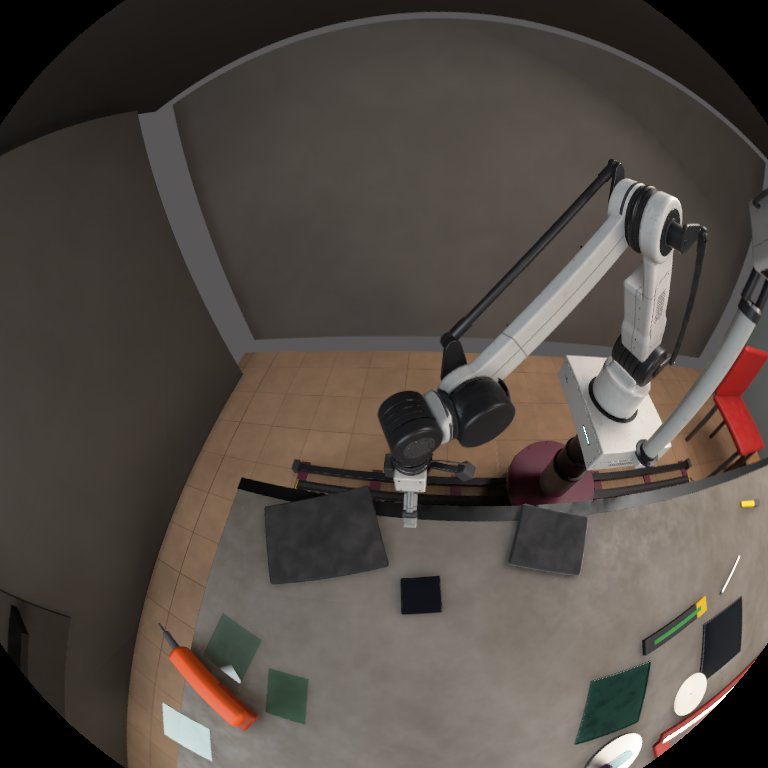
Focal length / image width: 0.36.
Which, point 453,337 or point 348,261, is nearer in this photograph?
point 453,337

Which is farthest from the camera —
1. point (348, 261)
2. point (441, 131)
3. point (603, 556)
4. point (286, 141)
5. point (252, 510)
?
point (348, 261)

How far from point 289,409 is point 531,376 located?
1810mm

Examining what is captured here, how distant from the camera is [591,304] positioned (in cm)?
178.0

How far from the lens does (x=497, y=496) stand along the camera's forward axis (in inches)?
51.98

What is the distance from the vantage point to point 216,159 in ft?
4.307

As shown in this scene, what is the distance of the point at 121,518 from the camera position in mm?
970

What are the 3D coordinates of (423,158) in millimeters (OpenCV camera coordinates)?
(241, -1373, 1301)

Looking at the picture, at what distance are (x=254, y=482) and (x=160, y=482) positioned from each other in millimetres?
1280

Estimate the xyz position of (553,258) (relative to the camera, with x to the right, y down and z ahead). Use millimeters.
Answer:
(1217, -901, 1608)

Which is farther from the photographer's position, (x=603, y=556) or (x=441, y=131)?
(x=441, y=131)

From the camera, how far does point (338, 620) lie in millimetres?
464

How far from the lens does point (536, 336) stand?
0.352 metres

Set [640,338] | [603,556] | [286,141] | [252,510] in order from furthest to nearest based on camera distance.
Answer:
[286,141] → [252,510] → [603,556] → [640,338]

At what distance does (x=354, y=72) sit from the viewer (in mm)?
888

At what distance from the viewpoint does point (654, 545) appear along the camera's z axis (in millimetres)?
413

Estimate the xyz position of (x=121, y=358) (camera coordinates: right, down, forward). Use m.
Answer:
(-1.480, -0.144, 1.076)

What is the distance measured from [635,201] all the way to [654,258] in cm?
8.4

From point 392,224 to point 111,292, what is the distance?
1.804 meters

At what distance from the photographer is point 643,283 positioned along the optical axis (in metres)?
0.302

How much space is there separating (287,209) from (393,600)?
86.34 inches

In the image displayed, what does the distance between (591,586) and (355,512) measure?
638 mm

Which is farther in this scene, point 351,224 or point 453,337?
point 351,224
